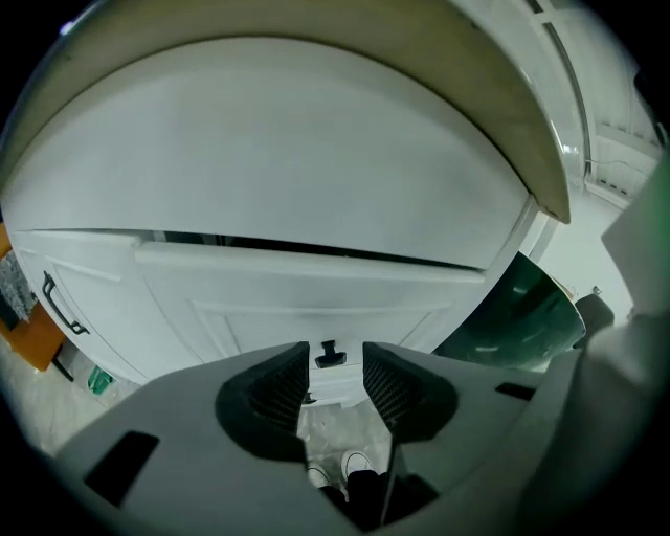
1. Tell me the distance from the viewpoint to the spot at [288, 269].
Around 90 mm.
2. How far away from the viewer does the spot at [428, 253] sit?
99 mm from the camera.
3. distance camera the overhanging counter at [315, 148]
The depth is 54 mm.
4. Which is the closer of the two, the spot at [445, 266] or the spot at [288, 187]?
Going with the spot at [288, 187].
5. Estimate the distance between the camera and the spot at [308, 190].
The camera is 64 mm from the spot at [308, 190].
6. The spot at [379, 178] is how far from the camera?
The spot at [379, 178] sits about 66 mm away.
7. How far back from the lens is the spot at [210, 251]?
It's 79 mm away.
